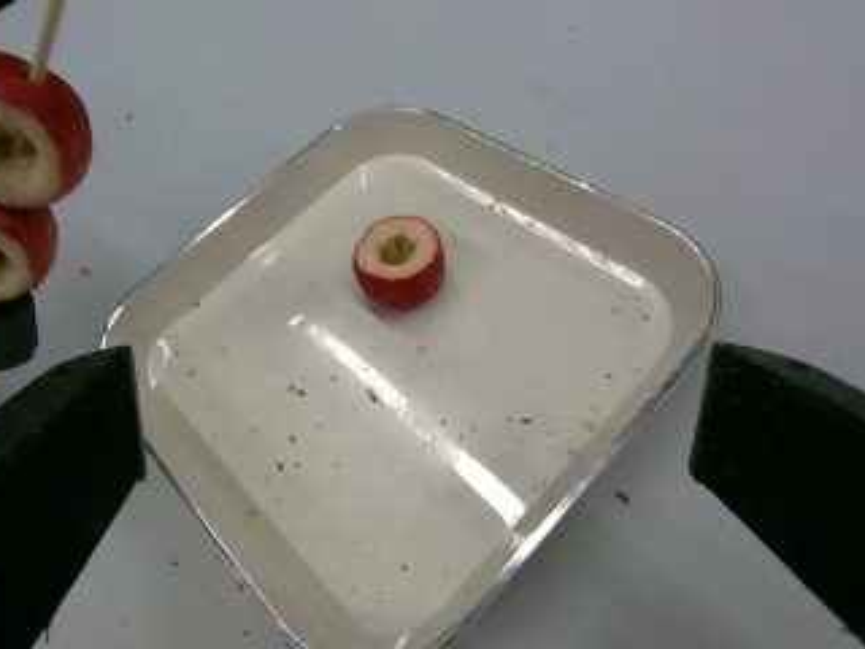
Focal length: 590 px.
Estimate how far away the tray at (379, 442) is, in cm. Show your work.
True size ≈ 14.9 cm
Edge pixels: (218, 540), (575, 182)
Apparent size = √((575 - 218)² + (540 - 182)²) = 506 px
Distance = focal length · true size / apparent size = 590 · 14.9 / 506 = 17.4 cm
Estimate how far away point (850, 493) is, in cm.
6.7
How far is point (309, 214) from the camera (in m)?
0.23
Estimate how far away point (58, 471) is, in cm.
6.9
